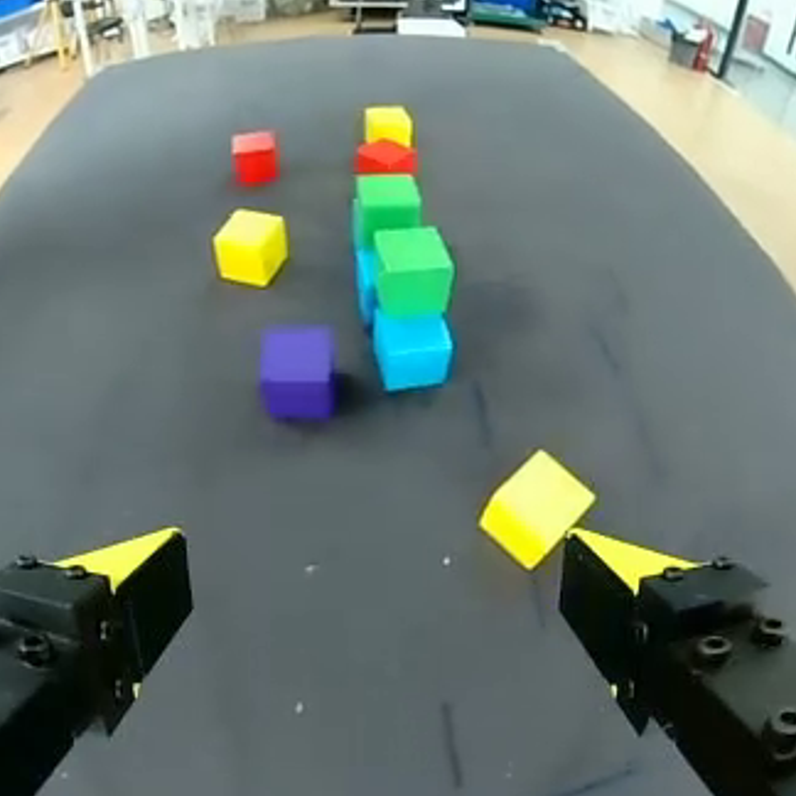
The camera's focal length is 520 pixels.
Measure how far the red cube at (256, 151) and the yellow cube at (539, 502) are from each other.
About 30.0 centimetres.

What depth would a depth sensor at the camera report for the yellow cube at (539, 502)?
About 18.4 centimetres.

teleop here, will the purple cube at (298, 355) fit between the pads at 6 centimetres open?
Yep.

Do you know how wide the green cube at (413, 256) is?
About 3.2 centimetres.

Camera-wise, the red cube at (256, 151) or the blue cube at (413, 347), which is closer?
The blue cube.

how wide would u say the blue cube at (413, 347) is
About 3.6 centimetres.

